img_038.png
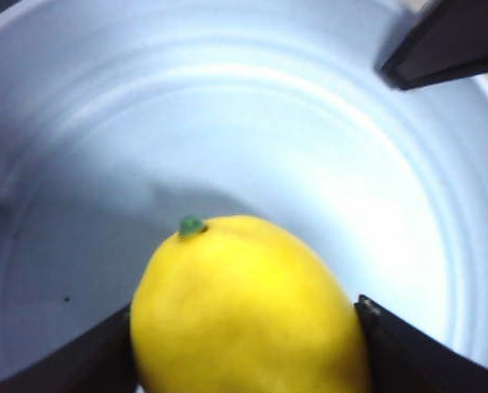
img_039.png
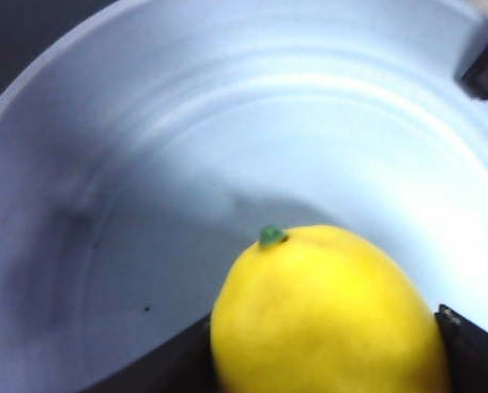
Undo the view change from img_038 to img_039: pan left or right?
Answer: right
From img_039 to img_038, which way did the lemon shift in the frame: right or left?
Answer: left
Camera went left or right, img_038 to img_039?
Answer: left
